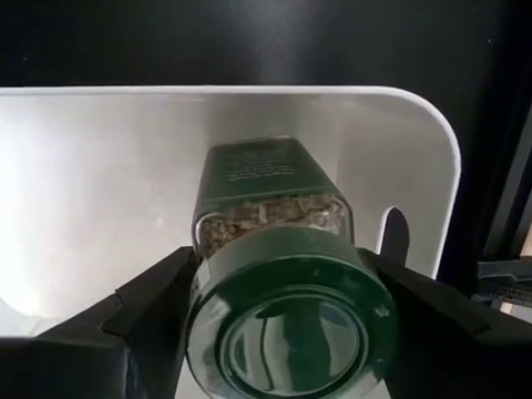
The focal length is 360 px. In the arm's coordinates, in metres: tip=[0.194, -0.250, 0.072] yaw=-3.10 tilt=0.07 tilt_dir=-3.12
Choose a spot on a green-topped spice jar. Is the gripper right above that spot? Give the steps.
Green-topped spice jar: pixel (277, 299)
Spot straight below the gripper: (278, 263)
Gap right in the image ≈ -0.006 m
Gap up in the image ≈ 0.015 m (measured parallel to the ground, though from here the point appears below the landing spot)
Image right, in the arm's axes = (cos(yaw), sin(yaw)) = (cos(-3.10), sin(-3.10)) = (-0.999, -0.042)
Image up, in the arm's axes = (-sin(yaw), cos(yaw)) = (0.042, -0.999)
Move = gap right · image right + gap up · image up = -0.006 · (-0.999, -0.042) + 0.015 · (0.042, -0.999) = (0.007, -0.015) m
New position = tip + move = (0.194, -0.250) + (0.007, -0.015) = (0.201, -0.265) m
Distance to move = √(0.007² + (-0.015)²) = 0.017 m
Lined up (within 0.02 m)? 0.017 < 0.02, so yes
